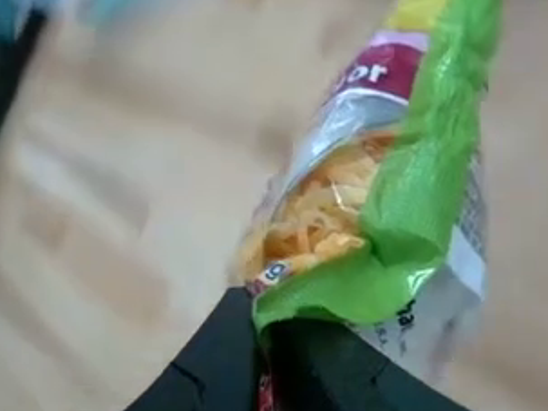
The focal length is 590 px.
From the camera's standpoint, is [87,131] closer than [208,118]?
No

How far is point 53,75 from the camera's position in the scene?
543 millimetres

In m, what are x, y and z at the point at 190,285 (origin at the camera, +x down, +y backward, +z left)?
(0.048, -0.355, 0.051)

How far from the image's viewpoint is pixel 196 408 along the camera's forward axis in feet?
0.208

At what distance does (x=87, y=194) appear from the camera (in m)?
0.452

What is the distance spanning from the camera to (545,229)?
24.2cm

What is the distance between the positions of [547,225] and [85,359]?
303 mm

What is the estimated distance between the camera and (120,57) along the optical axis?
0.475m

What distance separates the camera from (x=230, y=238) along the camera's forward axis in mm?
345

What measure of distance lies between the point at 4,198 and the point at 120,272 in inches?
8.46

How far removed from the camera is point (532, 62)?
0.264 m

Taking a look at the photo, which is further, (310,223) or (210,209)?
(210,209)

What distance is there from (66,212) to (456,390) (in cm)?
33.5

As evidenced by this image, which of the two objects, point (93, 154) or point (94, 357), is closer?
point (94, 357)

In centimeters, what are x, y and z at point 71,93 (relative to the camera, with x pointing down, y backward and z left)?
(-10.0, -51.3, 18.1)

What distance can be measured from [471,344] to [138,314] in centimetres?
21.4

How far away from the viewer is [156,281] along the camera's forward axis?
1.229 ft
